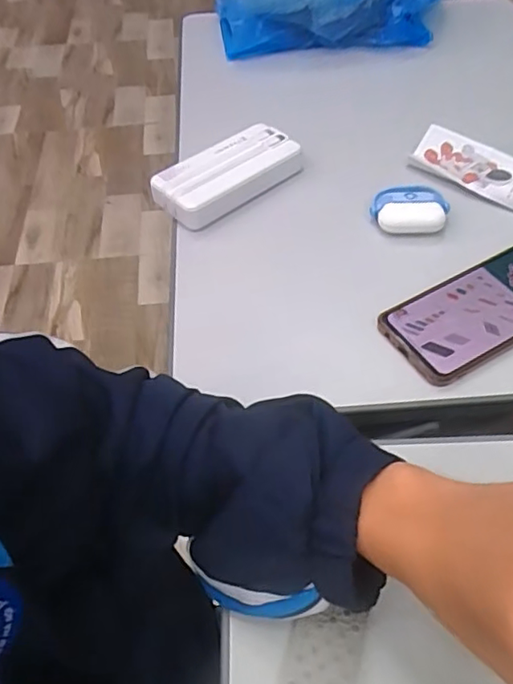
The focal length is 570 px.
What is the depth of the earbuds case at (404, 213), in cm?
51.9
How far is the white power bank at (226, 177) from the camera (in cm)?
55.8
